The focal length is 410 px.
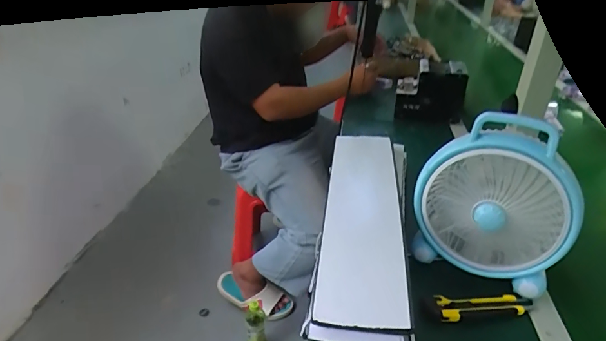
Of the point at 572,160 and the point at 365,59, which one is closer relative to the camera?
the point at 365,59

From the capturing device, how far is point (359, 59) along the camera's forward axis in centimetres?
112.9

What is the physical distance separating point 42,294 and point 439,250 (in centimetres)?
136.7

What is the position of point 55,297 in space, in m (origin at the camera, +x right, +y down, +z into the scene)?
(-0.888, 0.454, 1.452)

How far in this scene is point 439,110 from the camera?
3.697 feet

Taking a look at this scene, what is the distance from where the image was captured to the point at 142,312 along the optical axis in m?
1.463

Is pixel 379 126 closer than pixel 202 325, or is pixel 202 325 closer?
pixel 379 126

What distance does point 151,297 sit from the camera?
149.2 centimetres

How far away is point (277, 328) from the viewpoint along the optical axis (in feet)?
4.672

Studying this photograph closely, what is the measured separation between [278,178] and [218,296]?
0.535 meters

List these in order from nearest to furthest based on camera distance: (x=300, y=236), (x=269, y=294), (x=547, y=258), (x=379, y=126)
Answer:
(x=547, y=258), (x=300, y=236), (x=379, y=126), (x=269, y=294)

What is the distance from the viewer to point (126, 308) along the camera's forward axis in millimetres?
1497

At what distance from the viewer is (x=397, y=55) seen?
5.197 ft

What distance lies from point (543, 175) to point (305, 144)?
0.859m

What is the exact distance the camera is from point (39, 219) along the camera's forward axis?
1061mm

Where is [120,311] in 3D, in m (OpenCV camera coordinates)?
(-0.671, 0.517, 1.488)

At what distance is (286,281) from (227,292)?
0.299 metres

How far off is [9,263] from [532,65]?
136.7 cm

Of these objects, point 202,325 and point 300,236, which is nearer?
point 300,236

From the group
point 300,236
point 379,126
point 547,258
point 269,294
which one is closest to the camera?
point 547,258

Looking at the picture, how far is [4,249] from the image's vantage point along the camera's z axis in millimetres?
1109

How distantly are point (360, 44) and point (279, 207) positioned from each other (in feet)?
1.831

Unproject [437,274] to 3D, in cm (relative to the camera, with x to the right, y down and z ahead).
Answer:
(20.8, 16.0, 62.6)
